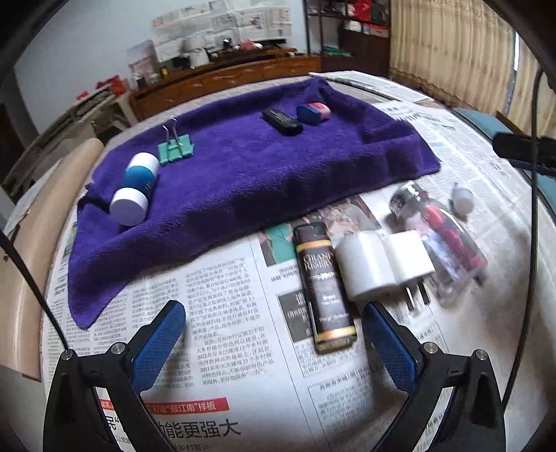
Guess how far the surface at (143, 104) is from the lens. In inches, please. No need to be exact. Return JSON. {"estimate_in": 53}
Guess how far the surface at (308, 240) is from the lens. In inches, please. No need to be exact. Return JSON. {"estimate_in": 5}
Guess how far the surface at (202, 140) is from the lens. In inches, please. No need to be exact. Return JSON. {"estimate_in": 9}
